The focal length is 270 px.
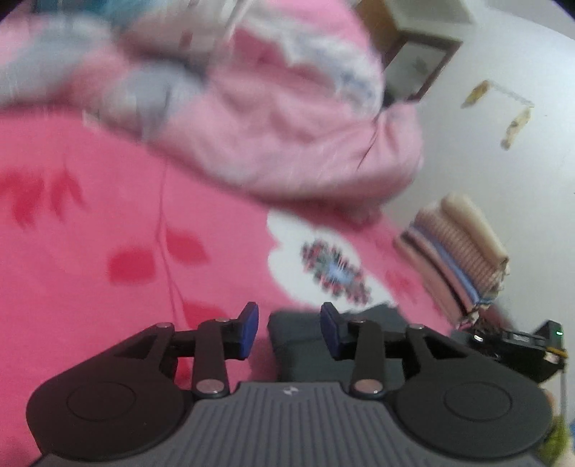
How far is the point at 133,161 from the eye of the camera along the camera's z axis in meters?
0.302

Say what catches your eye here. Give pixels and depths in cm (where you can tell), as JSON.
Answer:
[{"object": "pink flowered bed cover", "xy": [108, 216], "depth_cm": 21.6}, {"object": "rumpled pink duvet", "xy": [270, 126], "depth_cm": 43.1}, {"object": "dark grey garment", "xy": [298, 345]}]

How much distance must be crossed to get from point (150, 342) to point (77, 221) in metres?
0.185

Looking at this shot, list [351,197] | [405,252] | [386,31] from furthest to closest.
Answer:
[386,31] > [405,252] > [351,197]

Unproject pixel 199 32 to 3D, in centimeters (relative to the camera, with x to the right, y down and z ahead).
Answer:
(-16.2, -38.6, 35.1)

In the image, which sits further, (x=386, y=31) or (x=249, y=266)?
(x=386, y=31)

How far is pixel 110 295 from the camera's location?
164mm

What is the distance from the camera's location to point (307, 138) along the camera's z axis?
17.16 inches

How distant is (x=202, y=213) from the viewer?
1.028 ft

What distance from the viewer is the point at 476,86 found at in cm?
136.8

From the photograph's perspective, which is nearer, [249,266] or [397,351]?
[397,351]

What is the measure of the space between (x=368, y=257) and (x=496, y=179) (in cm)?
139.2

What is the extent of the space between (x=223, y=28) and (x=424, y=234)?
26.28 inches

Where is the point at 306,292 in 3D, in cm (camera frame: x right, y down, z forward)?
(2.0, 5.4, 31.6)

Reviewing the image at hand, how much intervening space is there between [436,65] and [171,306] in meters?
2.616

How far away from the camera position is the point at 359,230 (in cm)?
61.9

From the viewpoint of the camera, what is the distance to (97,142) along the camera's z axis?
282mm

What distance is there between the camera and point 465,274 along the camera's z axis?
547mm
